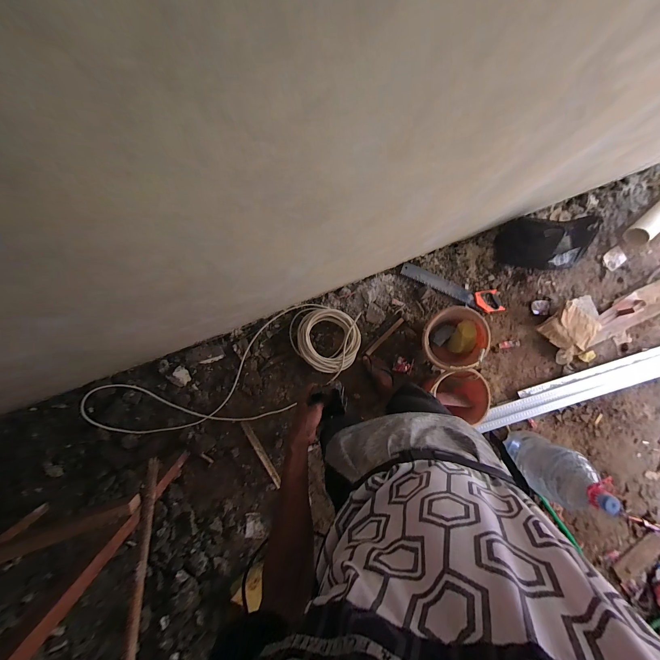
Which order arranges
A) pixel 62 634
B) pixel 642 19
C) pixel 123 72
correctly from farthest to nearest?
pixel 62 634
pixel 642 19
pixel 123 72

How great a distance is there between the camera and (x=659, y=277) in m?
1.547

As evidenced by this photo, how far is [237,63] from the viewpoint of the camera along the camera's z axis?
0.223 m

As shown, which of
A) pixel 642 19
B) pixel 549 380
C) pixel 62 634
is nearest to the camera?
pixel 642 19

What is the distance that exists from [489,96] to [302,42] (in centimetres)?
31.2

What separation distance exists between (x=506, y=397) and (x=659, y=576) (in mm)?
1110

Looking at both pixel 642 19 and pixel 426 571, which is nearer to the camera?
pixel 426 571

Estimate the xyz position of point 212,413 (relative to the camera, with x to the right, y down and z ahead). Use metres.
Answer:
(-0.543, 0.388, 1.289)

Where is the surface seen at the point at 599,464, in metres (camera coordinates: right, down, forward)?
(1.413, 0.703, 1.463)

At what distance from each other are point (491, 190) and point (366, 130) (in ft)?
2.162

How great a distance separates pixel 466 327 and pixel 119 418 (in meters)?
1.537

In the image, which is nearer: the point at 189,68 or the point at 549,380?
the point at 189,68

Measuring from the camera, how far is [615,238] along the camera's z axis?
61.50 inches

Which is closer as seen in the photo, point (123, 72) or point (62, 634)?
point (123, 72)

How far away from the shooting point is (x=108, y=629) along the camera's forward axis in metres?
1.133

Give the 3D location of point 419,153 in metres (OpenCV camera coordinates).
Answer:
(0.146, -0.290, 0.458)

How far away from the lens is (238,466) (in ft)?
4.158

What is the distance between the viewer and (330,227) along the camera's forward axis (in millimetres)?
597

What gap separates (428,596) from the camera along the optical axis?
0.221 m

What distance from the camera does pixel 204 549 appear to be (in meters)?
1.178

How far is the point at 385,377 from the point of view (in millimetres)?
1369

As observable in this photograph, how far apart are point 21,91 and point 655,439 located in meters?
2.447

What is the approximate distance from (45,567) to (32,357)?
1082 mm
